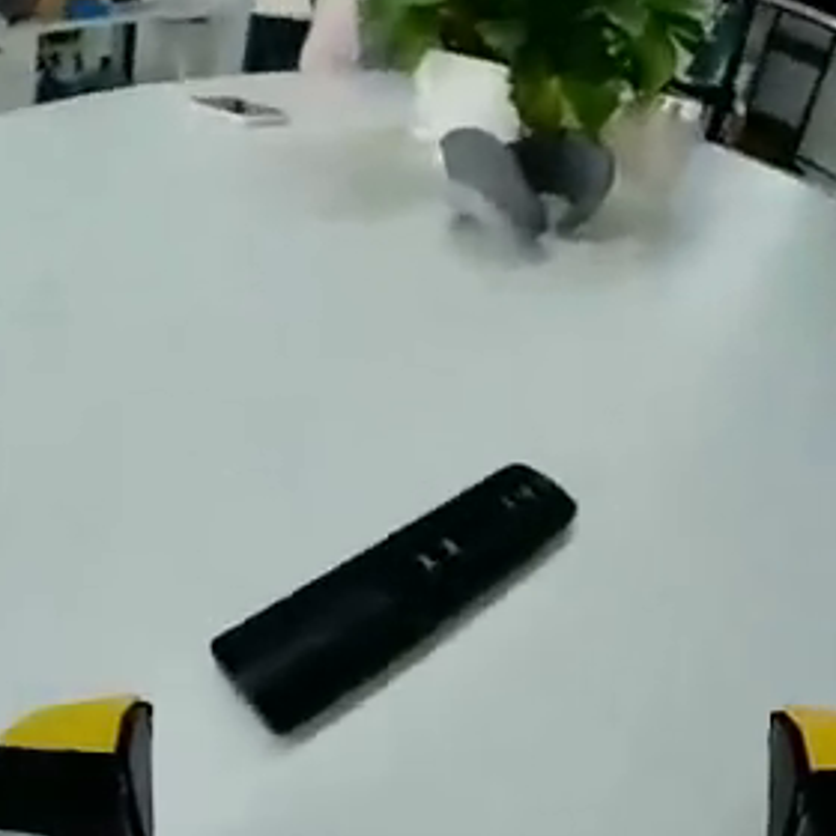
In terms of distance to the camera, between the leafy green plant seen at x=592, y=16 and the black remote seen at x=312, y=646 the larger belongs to the leafy green plant.
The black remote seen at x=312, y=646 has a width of 3.6 cm.
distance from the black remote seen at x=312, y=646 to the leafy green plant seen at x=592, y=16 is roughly 52.1 cm
